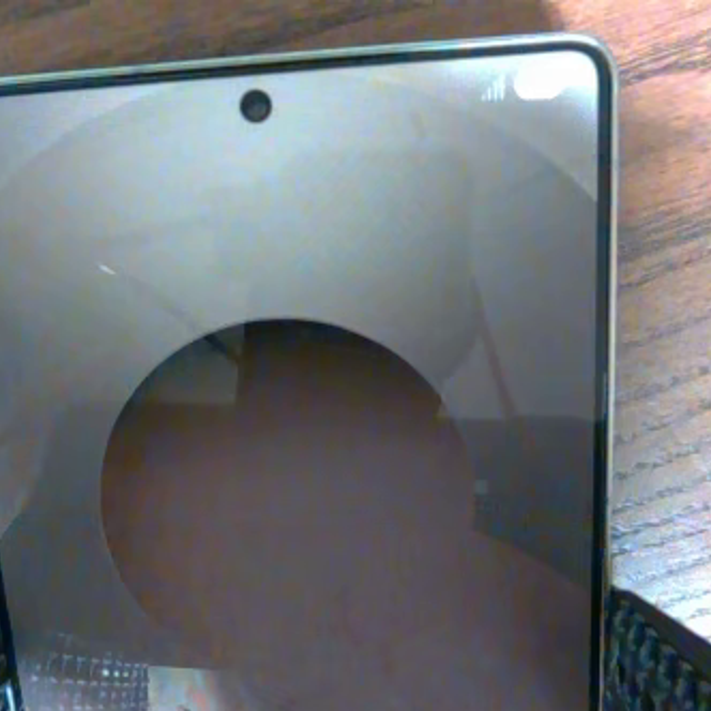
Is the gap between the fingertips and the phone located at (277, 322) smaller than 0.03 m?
No.
